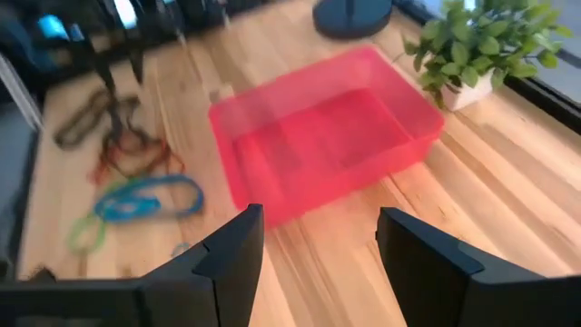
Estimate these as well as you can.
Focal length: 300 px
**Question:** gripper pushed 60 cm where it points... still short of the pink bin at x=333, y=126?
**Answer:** no

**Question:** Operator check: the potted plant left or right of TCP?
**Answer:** right

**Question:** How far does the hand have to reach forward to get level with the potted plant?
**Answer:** 23.3 cm

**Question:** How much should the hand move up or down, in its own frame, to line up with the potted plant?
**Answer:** up by 6.4 cm

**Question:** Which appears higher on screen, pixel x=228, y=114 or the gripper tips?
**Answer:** pixel x=228, y=114

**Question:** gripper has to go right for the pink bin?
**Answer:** yes

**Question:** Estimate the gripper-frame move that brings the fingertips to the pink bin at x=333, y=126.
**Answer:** right by 4.6 cm, down by 4.6 cm, forward by 33.3 cm

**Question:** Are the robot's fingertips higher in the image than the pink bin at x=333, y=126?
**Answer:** no

